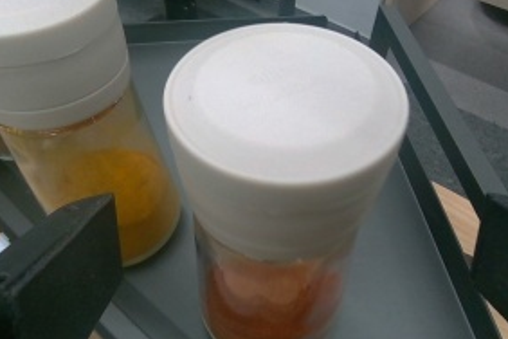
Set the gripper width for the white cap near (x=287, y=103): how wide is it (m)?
0.050
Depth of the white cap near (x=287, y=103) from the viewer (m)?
0.091
